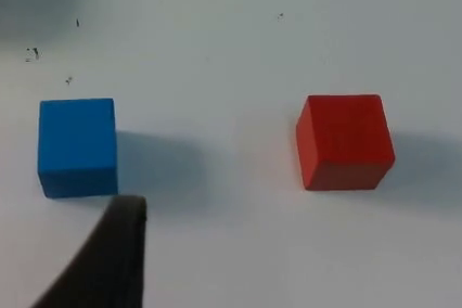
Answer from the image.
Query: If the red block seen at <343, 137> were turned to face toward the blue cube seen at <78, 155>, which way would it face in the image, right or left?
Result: left
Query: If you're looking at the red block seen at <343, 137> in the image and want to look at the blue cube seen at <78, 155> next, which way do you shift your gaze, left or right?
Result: left
